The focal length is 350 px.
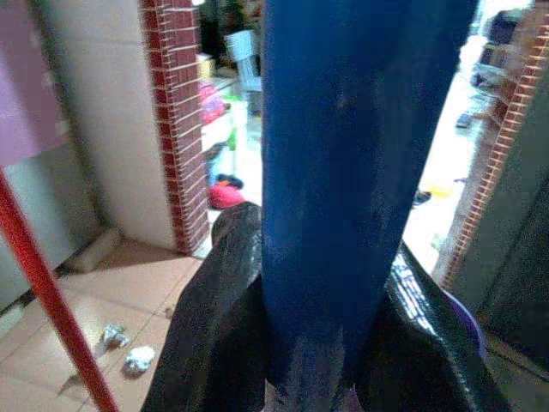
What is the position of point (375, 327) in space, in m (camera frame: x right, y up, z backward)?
(0.018, -0.024, -0.064)

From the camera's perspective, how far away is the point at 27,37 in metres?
0.926

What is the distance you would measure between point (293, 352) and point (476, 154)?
113.5cm

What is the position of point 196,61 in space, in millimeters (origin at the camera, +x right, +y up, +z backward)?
(-253, 442, -1116)

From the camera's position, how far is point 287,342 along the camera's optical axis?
0.063 meters

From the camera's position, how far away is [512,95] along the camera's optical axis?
2.808ft

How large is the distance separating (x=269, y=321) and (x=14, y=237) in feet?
1.163

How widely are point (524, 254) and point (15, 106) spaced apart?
1400 mm

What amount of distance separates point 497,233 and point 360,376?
1066 mm

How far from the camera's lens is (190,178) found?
3.977 ft

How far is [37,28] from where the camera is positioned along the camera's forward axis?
0.970m

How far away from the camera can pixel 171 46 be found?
98.2 centimetres

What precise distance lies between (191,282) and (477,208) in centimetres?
104.9

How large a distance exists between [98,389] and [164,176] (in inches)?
32.00

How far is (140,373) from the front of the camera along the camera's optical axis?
928mm

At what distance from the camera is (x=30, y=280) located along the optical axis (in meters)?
0.346

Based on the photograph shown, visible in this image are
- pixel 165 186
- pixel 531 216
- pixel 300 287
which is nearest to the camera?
pixel 300 287

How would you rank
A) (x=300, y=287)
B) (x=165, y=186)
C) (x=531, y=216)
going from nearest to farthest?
1. (x=300, y=287)
2. (x=531, y=216)
3. (x=165, y=186)

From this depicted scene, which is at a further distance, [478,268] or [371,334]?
[478,268]

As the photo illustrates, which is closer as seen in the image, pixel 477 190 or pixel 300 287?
pixel 300 287

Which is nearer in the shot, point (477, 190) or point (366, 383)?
point (366, 383)

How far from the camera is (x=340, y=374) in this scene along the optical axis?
0.220 feet

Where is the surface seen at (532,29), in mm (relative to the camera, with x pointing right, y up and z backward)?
(595, 393, -815)
